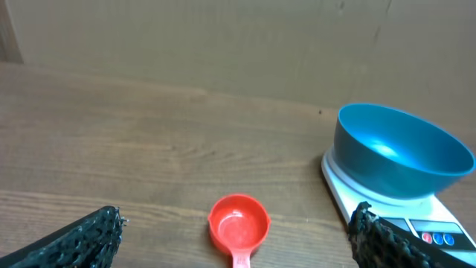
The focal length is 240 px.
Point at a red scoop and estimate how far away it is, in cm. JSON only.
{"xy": [239, 218], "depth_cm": 28.3}
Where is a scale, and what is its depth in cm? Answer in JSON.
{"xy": [422, 216], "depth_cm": 31.0}
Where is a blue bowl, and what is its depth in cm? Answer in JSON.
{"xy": [394, 136], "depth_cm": 39.3}
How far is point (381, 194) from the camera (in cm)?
30.6
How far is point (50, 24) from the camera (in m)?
0.521
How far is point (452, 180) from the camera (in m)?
0.264
